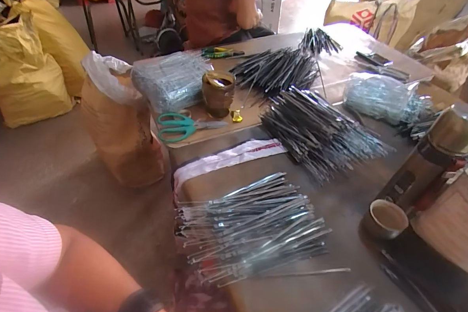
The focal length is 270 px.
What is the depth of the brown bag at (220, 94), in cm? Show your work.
Edge pixels: (218, 72), (218, 119)
Physical span ≈ 13.1 cm
Span in the image = 119 - 72 = 47 px
Depth = focal length * physical span / span in the image = 270 * 13.1 / 47 = 75.3 cm
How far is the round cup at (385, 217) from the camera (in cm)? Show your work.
Edge pixels: (369, 205), (407, 227)
Physical span ≈ 8.2 cm
Span in the image = sqrt((407 - 369)^2 + (227 - 205)^2) = 44 px
Depth = focal length * physical span / span in the image = 270 * 8.2 / 44 = 50.3 cm
